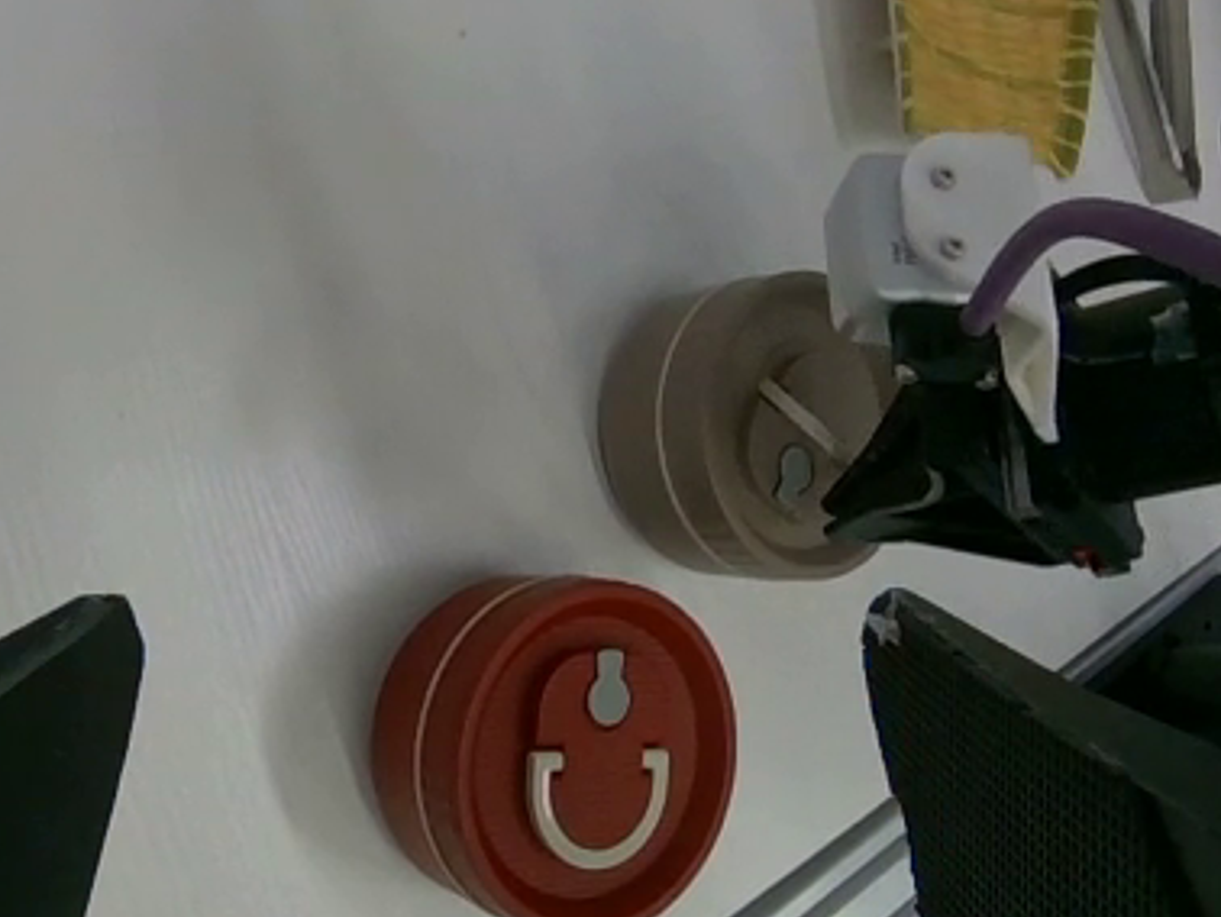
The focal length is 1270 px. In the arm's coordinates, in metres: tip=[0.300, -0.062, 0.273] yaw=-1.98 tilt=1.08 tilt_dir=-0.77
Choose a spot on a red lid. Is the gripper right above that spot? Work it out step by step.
Red lid: at (553, 737)
Where the gripper would land: (22, 609)
Gap right in the image ≈ 0.152 m
Gap up in the image ≈ -0.042 m
Image right, in the arm's axes = (cos(yaw), sin(yaw)) = (cos(-1.98), sin(-1.98)) = (-0.398, -0.917)
Image up, in the arm's axes = (-sin(yaw), cos(yaw)) = (0.917, -0.398)
Move = gap right × image right + gap up × image up = 0.152 × (-0.398, -0.917) + (-0.042) × (0.917, -0.398) = (-0.099, -0.123) m
Goal = tip + move = (0.300, -0.062) + (-0.099, -0.123) = (0.201, -0.185) m
Distance to move = √((-0.099)² + (-0.123)²) = 0.158 m
Lined up (within 0.02 m)? 0.158 ≥ 0.02, so no
